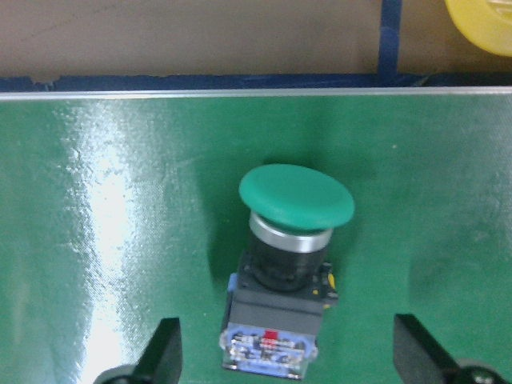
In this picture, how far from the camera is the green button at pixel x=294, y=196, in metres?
0.131
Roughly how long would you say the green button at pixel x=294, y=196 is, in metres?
0.042
